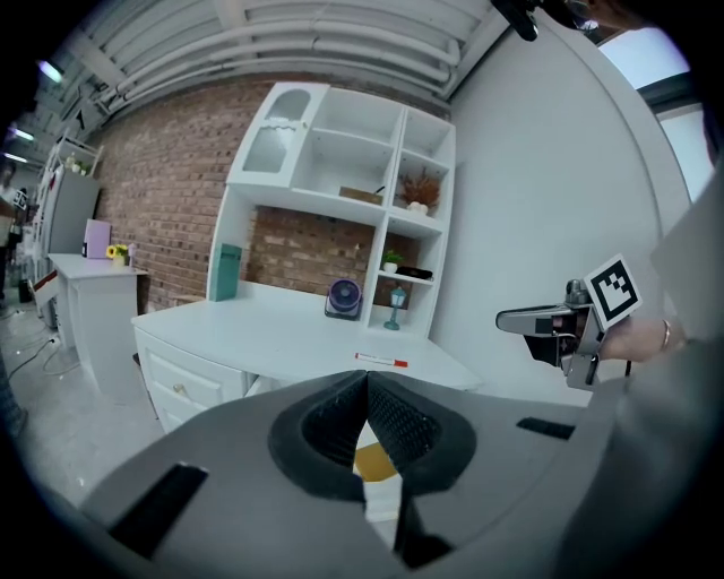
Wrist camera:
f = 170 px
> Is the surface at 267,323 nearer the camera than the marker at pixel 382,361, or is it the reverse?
The marker at pixel 382,361.
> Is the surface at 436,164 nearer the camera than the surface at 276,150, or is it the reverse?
The surface at 276,150.
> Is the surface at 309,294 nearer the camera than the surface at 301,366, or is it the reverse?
The surface at 301,366.
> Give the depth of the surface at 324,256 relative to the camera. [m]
0.941 m.
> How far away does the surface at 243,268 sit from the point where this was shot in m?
0.867 m.
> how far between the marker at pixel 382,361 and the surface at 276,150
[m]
0.895 m.
